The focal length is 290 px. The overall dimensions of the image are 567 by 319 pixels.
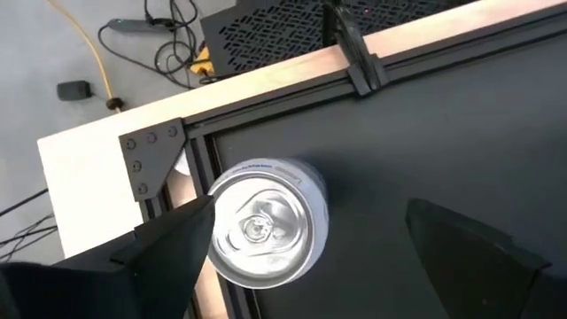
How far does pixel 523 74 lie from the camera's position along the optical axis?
0.750 feet

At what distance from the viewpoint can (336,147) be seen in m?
0.25

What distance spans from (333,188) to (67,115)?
134.4cm

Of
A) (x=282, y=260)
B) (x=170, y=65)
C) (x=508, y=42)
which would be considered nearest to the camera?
(x=282, y=260)

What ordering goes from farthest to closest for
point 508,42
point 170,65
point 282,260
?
point 170,65
point 508,42
point 282,260

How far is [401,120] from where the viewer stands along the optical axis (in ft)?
0.79

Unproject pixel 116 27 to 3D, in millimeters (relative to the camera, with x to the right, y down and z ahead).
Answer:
(-682, -538, 1140)

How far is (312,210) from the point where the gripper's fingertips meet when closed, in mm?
18

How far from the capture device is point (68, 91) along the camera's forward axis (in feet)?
3.79

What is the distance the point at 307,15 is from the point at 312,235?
491mm

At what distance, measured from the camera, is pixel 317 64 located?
0.24 m

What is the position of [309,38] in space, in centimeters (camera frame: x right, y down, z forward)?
(4.2, -22.4, 51.9)

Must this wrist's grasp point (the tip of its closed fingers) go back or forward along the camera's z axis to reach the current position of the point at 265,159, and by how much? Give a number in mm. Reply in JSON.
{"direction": "forward", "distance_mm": 28}

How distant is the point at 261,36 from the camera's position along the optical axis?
52.8cm

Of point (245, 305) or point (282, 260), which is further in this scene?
point (245, 305)

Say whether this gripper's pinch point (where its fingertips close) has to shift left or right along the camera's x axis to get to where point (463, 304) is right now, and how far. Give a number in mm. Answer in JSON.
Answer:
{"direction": "right", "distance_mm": 38}

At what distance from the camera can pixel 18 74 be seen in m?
1.21

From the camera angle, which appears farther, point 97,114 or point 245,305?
point 97,114

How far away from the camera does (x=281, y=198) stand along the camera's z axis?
125 millimetres

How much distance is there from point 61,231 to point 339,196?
0.905ft

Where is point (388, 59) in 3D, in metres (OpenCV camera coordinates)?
(0.080, -0.079, 0.222)

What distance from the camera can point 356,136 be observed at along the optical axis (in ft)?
0.81

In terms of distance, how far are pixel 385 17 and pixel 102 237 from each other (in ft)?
1.74

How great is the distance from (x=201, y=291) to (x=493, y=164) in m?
0.27

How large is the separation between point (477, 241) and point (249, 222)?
84mm

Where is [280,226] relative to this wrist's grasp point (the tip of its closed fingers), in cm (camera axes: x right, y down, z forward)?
(-1.3, 0.9, 1.6)

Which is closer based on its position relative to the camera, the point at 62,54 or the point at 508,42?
the point at 508,42
